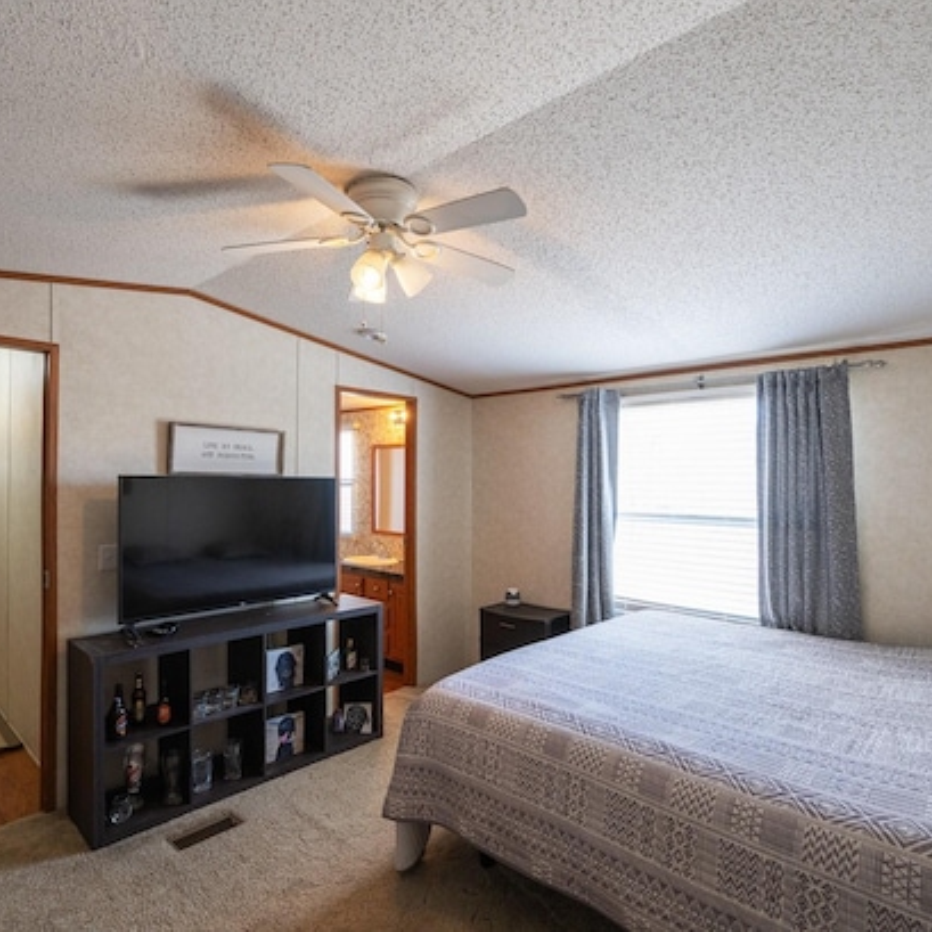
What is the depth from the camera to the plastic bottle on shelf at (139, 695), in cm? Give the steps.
Edges: (138, 672), (138, 724)
Actual span across the line of sight ≈ 24.2 cm
Apparent span = 724 − 672 = 52 px
Focal length ≈ 620 px
Distance = focal length × actual span ÷ apparent span = 620 × 24.2 ÷ 52 = 288.5 cm
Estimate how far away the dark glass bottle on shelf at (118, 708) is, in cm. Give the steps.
Edges: (117, 683), (116, 740)
Actual span across the line of sight ≈ 25.3 cm
Apparent span = √((117 − 116)² + (740 − 683)²) = 57 px
Distance = focal length × actual span ÷ apparent span = 620 × 25.3 ÷ 57 = 275.2 cm
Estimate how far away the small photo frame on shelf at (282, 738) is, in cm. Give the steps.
Edges: (284, 714), (284, 761)
Actual span across the line of sight ≈ 24.9 cm
Apparent span = 761 − 714 = 47 px
Distance = focal length × actual span ÷ apparent span = 620 × 24.9 ÷ 47 = 328.5 cm
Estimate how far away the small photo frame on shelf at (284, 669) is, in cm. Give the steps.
Edges: (284, 646), (283, 691)
Actual span across the line of sight ≈ 24.1 cm
Apparent span = √((284 − 283)² + (691 − 646)²) = 45 px
Distance = focal length × actual span ÷ apparent span = 620 × 24.1 ÷ 45 = 332.0 cm
